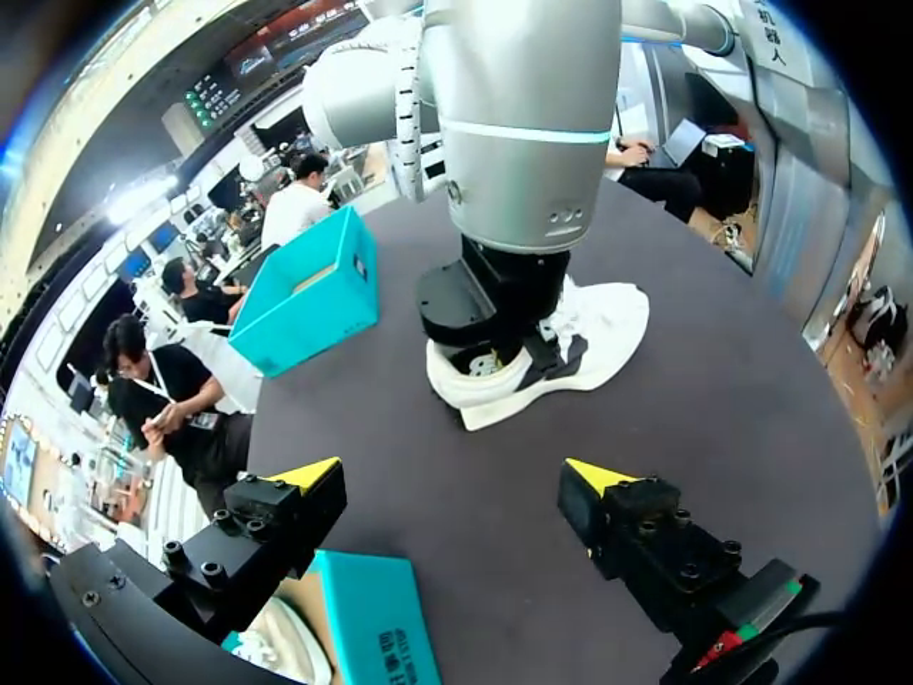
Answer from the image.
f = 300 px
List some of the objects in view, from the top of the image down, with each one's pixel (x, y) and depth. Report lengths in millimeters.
- teal box: [318, 290]; 471 mm
- white shoe: [598, 328]; 306 mm

